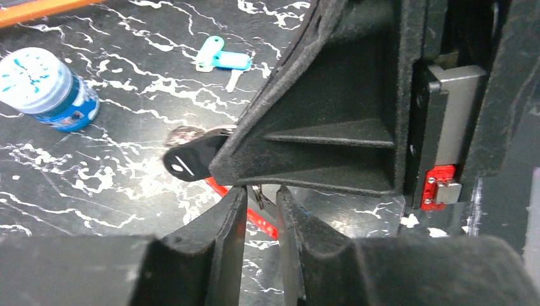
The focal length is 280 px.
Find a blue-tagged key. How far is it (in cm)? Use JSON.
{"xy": [235, 60], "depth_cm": 34.0}
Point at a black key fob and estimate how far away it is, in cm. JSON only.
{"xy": [188, 157], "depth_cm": 13.3}
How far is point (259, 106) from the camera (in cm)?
10.0
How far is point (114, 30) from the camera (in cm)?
36.1
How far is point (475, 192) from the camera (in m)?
0.30
